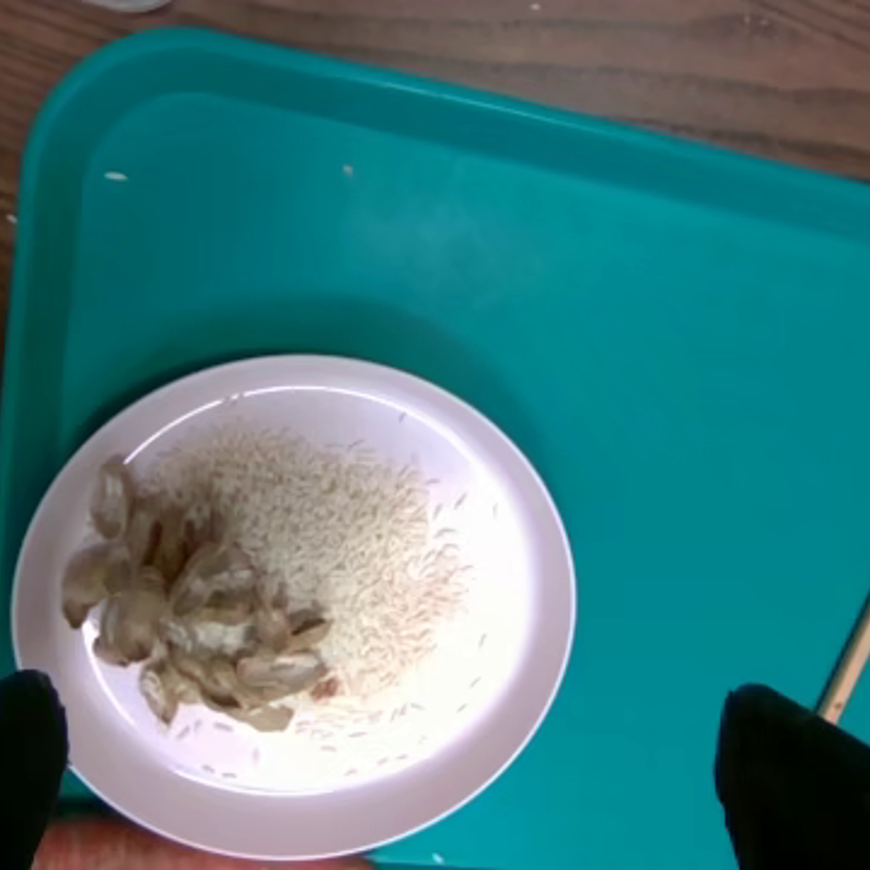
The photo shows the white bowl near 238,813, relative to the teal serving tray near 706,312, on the left.
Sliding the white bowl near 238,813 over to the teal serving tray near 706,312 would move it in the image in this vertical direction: up.
